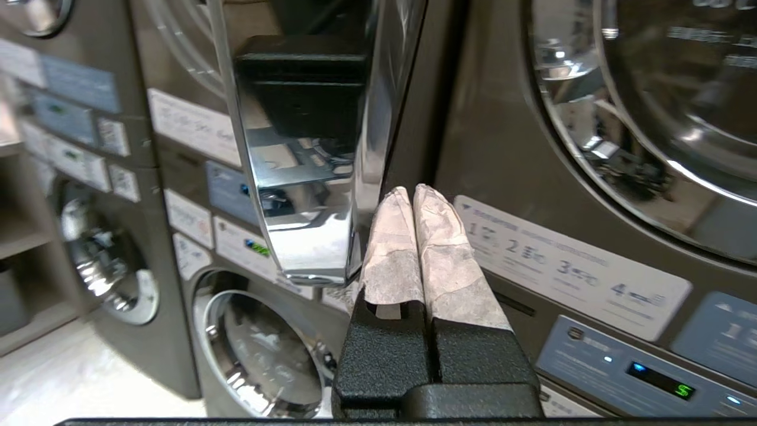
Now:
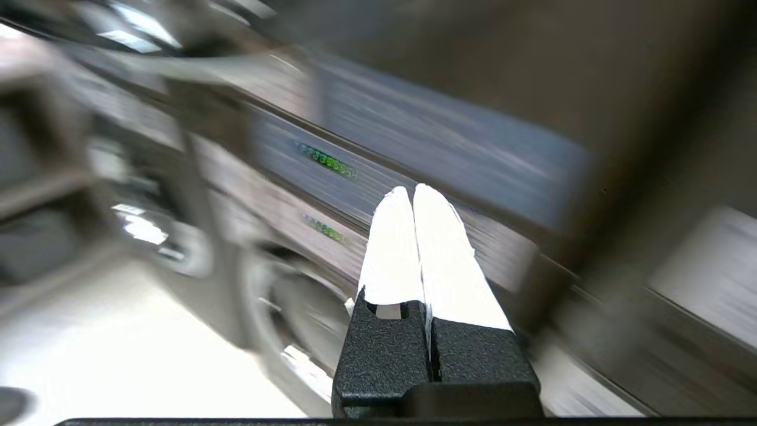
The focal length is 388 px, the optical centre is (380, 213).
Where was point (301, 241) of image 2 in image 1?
[244, 264]
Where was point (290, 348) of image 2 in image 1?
[235, 377]
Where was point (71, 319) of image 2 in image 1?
[5, 386]
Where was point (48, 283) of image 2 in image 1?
out of view
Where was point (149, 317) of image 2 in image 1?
[93, 377]
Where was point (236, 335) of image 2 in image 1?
[182, 383]
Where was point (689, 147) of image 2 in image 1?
[434, 165]
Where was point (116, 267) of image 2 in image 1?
[60, 333]
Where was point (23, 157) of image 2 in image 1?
out of view
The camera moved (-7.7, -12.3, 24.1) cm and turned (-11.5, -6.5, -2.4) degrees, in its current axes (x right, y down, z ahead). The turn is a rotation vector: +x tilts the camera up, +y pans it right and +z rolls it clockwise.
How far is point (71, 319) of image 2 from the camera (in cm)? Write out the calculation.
In image 1: (5, 386)
Lens distortion: small
Corrected for the turn = (5, 386) rotated by (11.5, 6.5, 2.4) degrees = (96, 276)
Parallax in y = 276 - 319 = -43 px
Pixels from centre = 276 - 213 = 63 px
Depth = (focal length * move down - pixels from centre * move ahead) / parallax = (388 * (-12.3) - 63 * 24.1) / (-43) = (-4772.4 - 1518.3) / (-43) = -6290.7 / (-43) = 146.3 cm
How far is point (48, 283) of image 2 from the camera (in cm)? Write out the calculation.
In image 1: out of view, so can't triangulate
Estimated depth ≈ 153.2 cm
